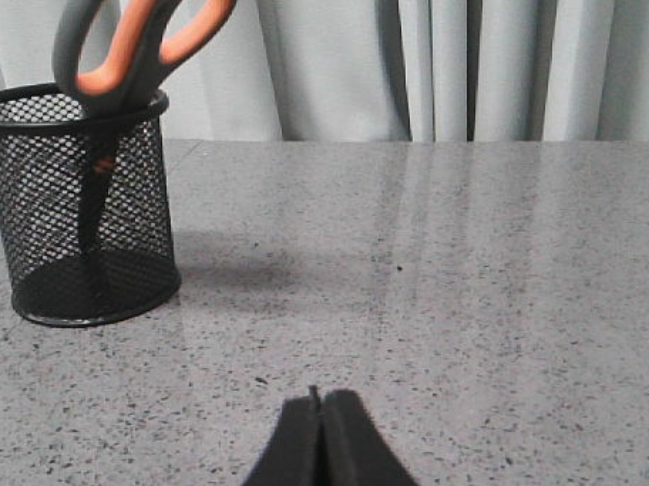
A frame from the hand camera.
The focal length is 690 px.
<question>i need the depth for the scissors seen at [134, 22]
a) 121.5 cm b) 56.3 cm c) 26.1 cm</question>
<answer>c</answer>
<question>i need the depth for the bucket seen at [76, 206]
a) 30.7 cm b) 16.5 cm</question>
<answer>a</answer>
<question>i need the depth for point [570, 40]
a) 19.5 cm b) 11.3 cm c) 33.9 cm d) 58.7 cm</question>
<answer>d</answer>
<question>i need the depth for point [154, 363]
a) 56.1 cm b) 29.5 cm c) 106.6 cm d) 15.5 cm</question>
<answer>b</answer>
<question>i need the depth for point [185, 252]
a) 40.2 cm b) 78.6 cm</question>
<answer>a</answer>
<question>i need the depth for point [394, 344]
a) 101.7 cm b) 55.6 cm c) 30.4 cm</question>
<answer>c</answer>
